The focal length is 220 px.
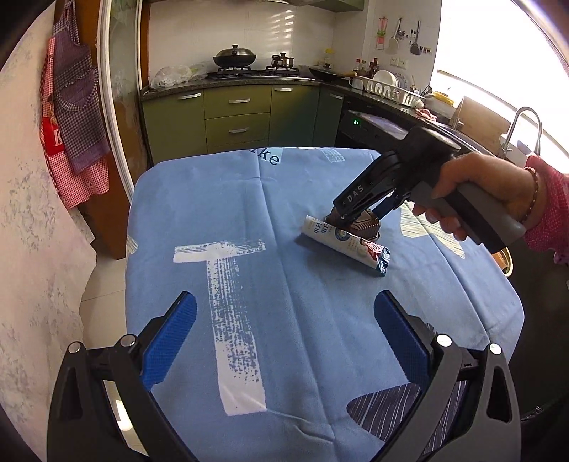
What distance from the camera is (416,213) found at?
0.675ft

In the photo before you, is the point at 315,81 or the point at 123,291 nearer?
the point at 123,291

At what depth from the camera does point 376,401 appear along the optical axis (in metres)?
0.15

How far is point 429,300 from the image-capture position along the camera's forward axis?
228 millimetres

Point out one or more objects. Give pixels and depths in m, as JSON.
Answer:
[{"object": "tray", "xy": [366, 221], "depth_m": 0.280}]

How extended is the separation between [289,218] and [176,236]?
0.16m

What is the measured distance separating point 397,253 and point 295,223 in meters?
0.15

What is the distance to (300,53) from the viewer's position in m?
1.50

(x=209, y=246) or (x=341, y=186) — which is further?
(x=341, y=186)

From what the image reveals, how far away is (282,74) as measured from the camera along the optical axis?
4.379ft

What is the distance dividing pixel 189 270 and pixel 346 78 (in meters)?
1.84

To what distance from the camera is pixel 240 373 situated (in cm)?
16.6

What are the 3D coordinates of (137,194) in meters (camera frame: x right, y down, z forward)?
(-0.258, -0.071, 0.323)

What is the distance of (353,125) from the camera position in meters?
0.21

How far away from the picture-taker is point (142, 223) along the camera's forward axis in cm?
28.3

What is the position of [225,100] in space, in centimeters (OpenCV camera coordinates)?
(-36.3, -86.4, 118.8)

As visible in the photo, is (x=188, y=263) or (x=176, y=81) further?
(x=176, y=81)

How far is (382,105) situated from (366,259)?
1.13 m
